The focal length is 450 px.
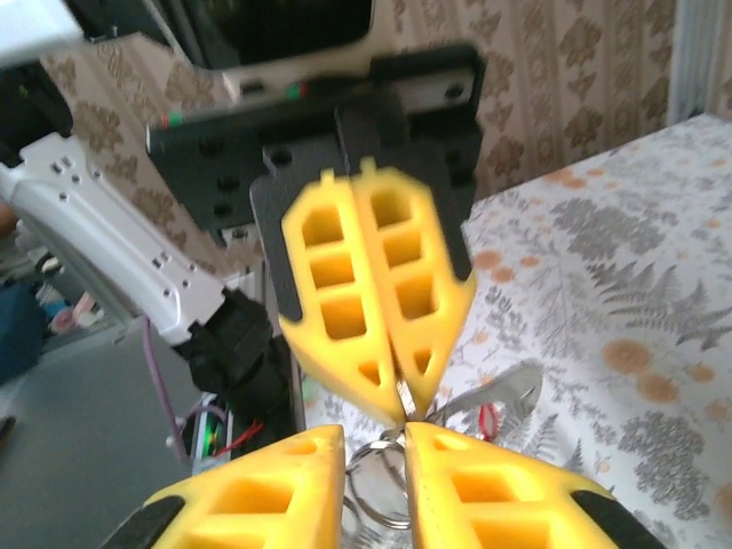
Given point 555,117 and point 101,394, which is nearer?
point 101,394

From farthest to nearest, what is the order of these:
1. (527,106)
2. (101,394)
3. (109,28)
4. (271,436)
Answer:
(527,106), (101,394), (271,436), (109,28)

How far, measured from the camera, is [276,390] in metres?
0.484

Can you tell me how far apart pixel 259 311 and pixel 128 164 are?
0.369 m

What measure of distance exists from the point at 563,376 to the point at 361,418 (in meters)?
0.202

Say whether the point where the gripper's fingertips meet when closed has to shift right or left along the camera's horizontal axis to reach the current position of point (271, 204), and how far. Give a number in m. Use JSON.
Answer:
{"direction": "left", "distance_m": 0.026}

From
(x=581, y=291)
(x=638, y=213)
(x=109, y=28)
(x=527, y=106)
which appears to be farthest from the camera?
(x=527, y=106)

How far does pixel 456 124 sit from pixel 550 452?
32.3 cm

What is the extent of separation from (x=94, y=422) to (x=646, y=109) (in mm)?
985

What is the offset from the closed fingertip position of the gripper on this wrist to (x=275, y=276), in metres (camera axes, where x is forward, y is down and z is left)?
(0.017, -0.035, 0.024)

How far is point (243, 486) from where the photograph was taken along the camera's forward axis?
70 mm

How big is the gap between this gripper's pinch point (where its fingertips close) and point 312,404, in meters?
0.420

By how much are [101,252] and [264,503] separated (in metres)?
0.371

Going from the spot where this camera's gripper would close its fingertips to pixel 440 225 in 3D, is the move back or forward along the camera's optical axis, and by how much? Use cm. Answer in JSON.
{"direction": "forward", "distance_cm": 2.1}

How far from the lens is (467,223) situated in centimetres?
67.0

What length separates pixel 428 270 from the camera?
0.368ft

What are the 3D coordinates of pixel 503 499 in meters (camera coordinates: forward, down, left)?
(0.072, 0.036, -0.022)

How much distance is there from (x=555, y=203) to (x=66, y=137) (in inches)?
23.15

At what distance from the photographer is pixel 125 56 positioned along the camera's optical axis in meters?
0.574

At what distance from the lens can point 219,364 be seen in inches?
16.23

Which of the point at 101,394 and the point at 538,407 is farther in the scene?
the point at 101,394

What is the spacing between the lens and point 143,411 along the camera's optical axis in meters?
0.572

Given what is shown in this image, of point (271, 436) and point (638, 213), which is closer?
point (271, 436)

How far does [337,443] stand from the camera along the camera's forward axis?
8.1 centimetres

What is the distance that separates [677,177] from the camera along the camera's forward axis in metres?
0.600

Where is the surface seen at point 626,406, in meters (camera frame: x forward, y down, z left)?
(0.382, 0.114, -0.222)

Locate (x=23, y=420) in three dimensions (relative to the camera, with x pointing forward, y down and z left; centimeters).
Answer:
(63.8, 21.1, 50.0)
